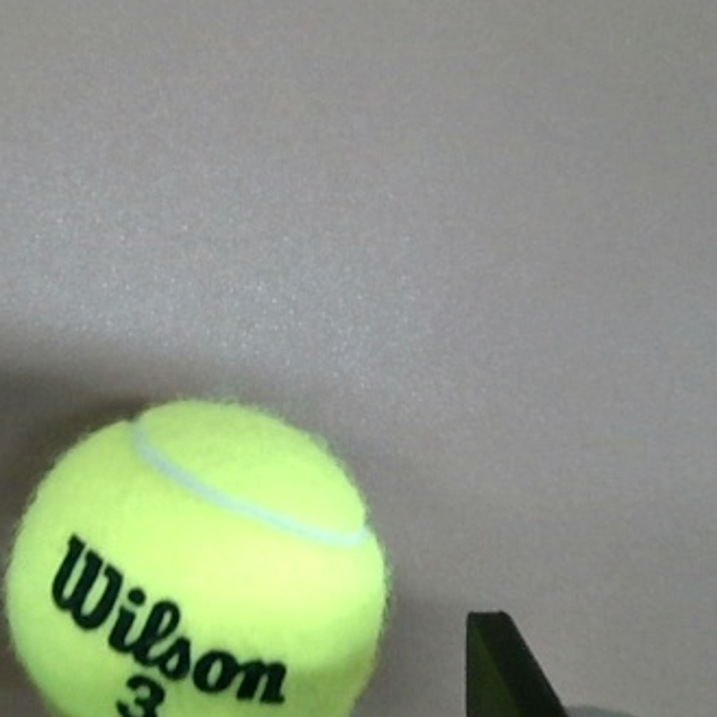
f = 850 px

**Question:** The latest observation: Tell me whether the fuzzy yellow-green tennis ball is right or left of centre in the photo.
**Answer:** left

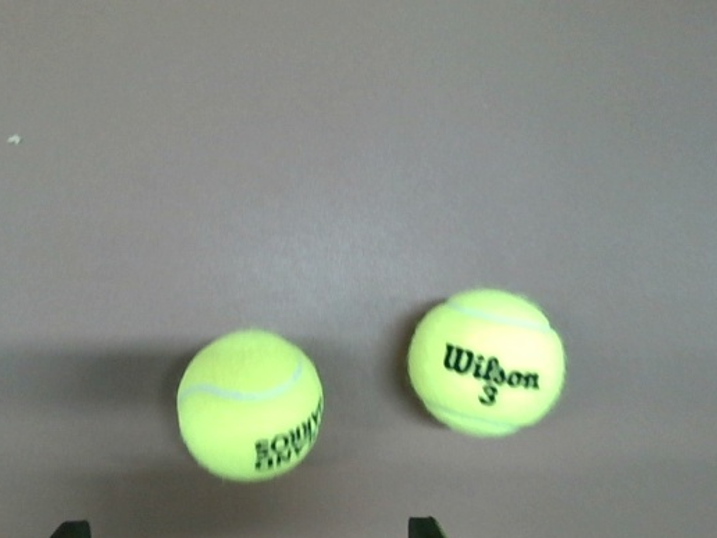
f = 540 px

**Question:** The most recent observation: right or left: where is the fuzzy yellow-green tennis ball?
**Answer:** left

